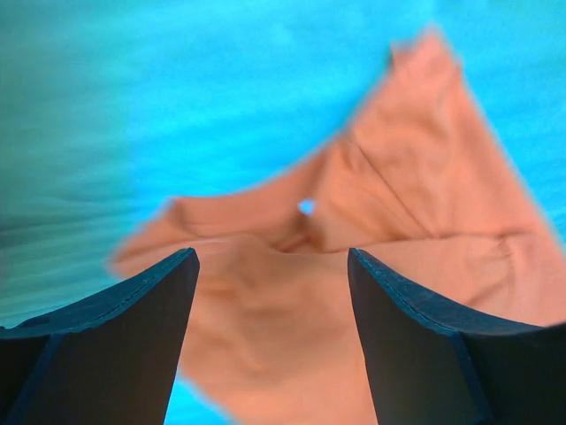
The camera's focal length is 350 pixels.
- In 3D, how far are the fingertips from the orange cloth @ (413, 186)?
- about 12 cm
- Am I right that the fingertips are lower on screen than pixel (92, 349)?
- no
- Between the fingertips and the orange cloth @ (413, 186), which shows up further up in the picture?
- the orange cloth @ (413, 186)
